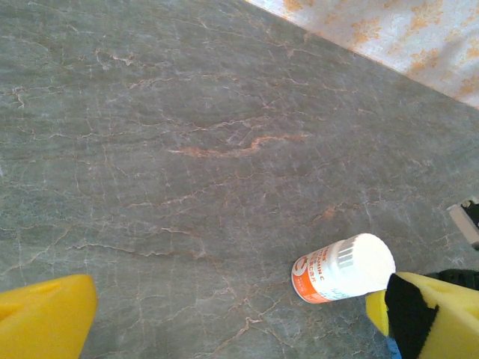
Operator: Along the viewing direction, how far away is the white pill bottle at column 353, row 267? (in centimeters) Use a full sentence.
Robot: From the viewpoint of this photo, the white pill bottle at column 353, row 267 is 20.9 cm away.
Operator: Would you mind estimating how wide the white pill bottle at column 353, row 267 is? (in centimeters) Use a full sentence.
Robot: Measured across, the white pill bottle at column 353, row 267 comes to 4.1 cm.
